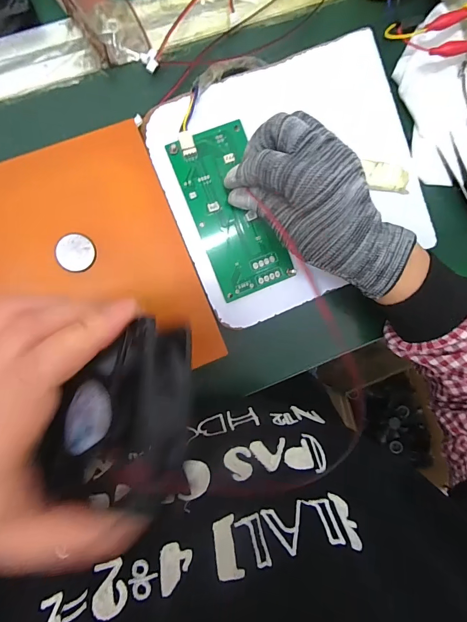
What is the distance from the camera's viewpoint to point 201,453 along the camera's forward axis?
9.68 inches

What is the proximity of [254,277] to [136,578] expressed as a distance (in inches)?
8.50

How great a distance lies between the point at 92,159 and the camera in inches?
10.87

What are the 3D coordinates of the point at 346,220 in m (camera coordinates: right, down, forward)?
(0.075, -0.060, 0.235)

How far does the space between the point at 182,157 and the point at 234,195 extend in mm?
54

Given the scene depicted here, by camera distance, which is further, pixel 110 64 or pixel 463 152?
pixel 463 152

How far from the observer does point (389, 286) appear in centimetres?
25.8

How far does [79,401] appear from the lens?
6.30 inches

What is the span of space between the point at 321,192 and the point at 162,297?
0.141 metres

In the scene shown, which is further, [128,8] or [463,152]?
[463,152]

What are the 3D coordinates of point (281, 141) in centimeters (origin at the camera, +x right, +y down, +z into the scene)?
(3.2, -11.5, 24.2)

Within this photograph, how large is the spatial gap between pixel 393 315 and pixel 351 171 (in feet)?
0.537

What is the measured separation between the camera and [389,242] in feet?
0.838

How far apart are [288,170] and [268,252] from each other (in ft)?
0.269

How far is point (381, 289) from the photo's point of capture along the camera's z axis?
261mm

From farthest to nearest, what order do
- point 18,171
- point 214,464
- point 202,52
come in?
point 202,52 > point 18,171 > point 214,464

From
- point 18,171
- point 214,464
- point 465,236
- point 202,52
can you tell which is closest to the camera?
point 214,464

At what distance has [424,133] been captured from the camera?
32.0 cm

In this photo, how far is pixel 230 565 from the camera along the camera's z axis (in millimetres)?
197

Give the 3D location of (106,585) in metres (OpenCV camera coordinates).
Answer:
(-0.067, 0.145, 0.187)

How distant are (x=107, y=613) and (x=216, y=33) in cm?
40.9

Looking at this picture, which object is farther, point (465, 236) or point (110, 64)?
point (465, 236)

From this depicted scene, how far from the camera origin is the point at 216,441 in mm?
254
